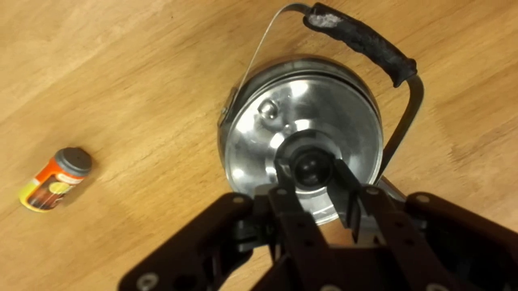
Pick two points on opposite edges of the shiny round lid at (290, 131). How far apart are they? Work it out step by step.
Physical size ≈ 8.7 cm
Edge pixels: (227, 138), (379, 123)
Apparent size = √((379 - 227)² + (138 - 123)²) = 153 px
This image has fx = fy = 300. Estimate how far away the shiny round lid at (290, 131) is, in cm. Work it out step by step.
Distance from the camera = focal length · physical size / apparent size = 300 · 8.7 / 153 = 17.1 cm
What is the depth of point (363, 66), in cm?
24.7
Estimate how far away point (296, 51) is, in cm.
24.0
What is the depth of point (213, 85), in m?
0.244
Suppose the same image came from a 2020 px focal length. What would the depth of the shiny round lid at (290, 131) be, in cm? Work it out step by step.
Distance from the camera = focal length · physical size / apparent size = 2020 · 8.7 / 153 = 114.9 cm
